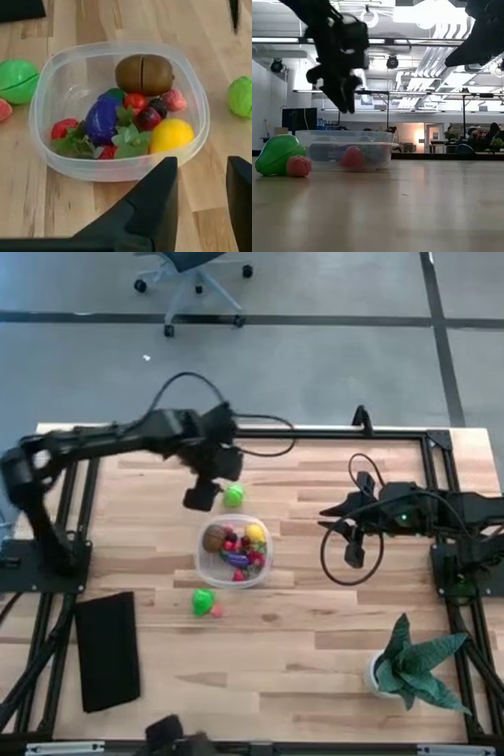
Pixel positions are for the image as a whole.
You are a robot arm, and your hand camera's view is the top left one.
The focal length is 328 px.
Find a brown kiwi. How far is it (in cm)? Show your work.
Location: (145, 71)
Endpoints: (115, 75), (174, 75)
Span in pixels = 174 − 115 = 59 px
True span ≈ 6.4 cm
Depth = focal length × true span ÷ span in pixels = 328 × 6.4 ÷ 59 = 35.6 cm
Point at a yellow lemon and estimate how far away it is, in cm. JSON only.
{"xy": [170, 136], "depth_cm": 30.2}
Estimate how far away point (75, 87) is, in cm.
39.8
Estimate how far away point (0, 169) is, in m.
0.318
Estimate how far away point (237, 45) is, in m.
0.482
